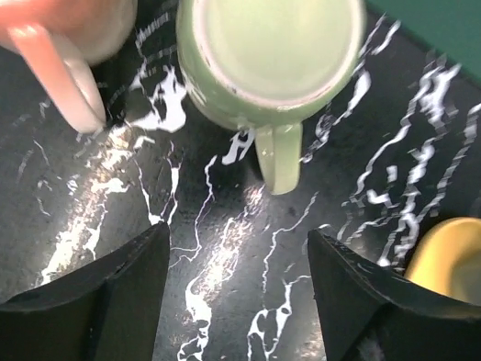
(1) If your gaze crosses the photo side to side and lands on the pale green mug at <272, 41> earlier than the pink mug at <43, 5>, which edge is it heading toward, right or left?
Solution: left
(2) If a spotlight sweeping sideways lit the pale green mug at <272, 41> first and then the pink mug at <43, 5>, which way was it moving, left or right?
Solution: left
